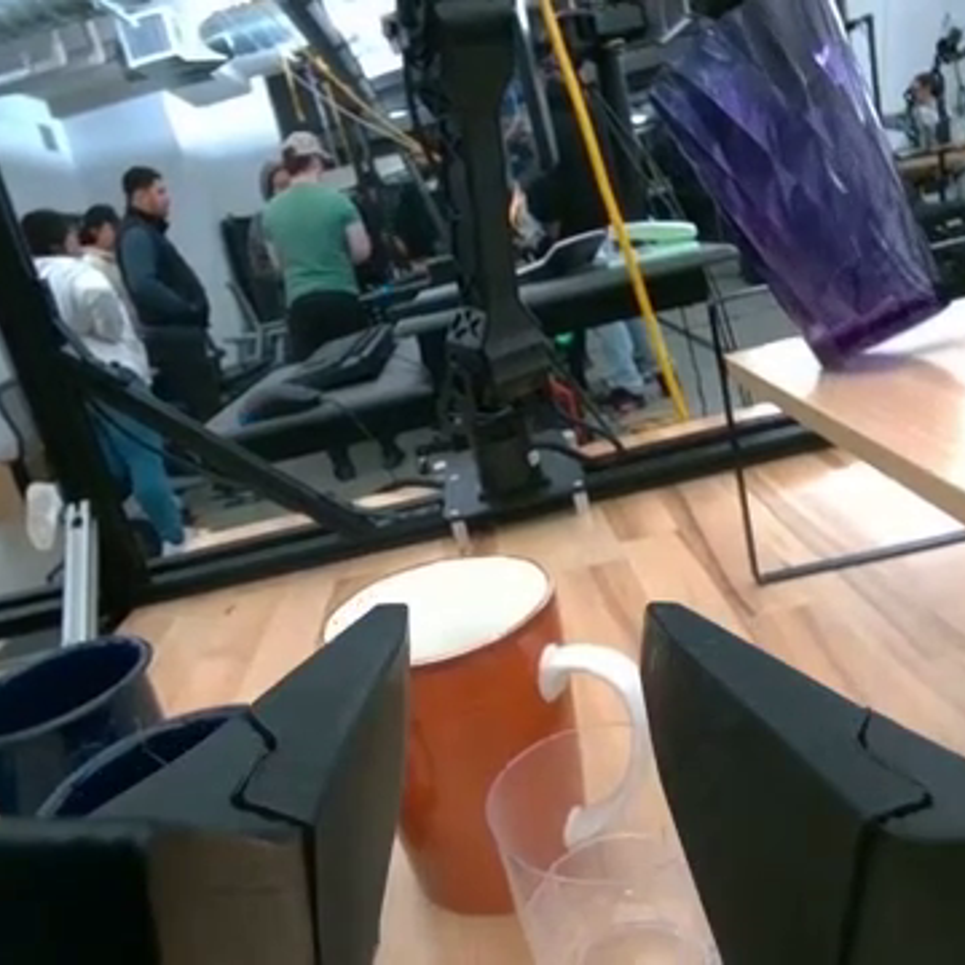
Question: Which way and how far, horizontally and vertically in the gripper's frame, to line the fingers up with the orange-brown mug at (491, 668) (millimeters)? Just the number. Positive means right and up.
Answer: (-1, -109)

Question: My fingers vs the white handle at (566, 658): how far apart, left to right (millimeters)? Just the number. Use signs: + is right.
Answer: 25

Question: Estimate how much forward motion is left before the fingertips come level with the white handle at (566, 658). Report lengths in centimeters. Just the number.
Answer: 16.8

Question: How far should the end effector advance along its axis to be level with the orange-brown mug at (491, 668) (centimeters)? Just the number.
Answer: 16.4

